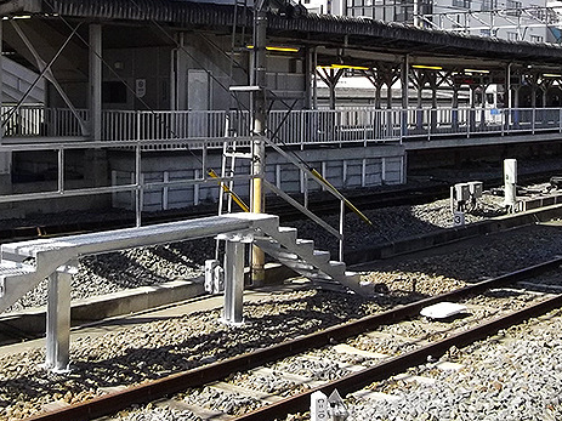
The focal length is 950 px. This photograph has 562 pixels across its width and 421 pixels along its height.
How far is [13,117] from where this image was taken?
80.2 feet

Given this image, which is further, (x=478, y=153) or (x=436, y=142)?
(x=478, y=153)

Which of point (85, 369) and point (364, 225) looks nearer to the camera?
point (85, 369)

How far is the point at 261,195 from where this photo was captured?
13215 millimetres

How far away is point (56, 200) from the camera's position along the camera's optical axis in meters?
20.3

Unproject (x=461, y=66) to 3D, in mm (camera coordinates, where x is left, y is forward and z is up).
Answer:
(-7279, 38216, 5828)

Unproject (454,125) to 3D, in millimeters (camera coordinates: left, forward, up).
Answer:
(-5836, 32059, 2872)

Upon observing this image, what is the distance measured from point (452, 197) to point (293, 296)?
31.8 ft

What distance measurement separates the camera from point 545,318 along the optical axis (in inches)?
482

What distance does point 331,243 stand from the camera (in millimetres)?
16969

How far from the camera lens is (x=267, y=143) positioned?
13117mm

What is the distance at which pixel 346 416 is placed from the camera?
755cm

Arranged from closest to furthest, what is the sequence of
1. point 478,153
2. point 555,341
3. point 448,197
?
point 555,341
point 448,197
point 478,153

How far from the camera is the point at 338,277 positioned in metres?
13.1

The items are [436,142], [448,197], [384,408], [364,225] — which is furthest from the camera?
[436,142]

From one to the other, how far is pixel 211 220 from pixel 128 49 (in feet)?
48.5

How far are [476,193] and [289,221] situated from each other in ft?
17.6

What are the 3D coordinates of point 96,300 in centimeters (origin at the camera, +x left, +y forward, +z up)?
(228, 1174, -110)

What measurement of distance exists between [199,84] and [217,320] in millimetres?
14270

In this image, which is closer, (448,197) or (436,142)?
(448,197)

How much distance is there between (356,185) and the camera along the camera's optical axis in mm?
25509

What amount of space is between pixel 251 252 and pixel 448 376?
5024 mm

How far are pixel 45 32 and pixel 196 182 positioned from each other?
708 centimetres
